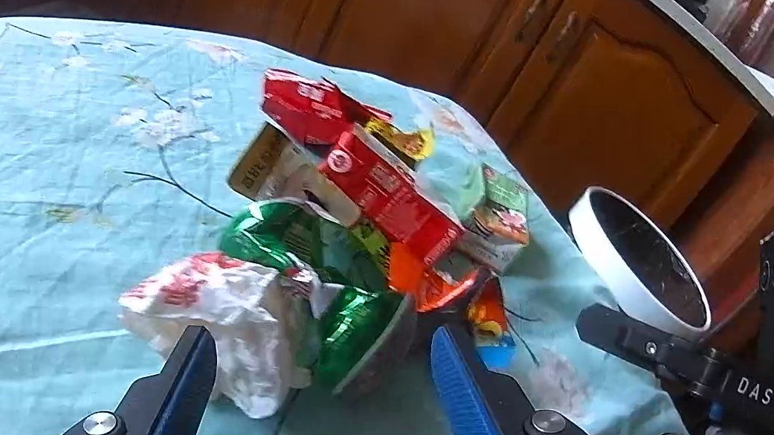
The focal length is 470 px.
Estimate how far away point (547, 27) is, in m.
0.745
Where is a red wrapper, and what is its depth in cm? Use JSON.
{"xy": [360, 165], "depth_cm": 24.8}
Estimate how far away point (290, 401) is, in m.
0.206
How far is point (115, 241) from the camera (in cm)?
23.1
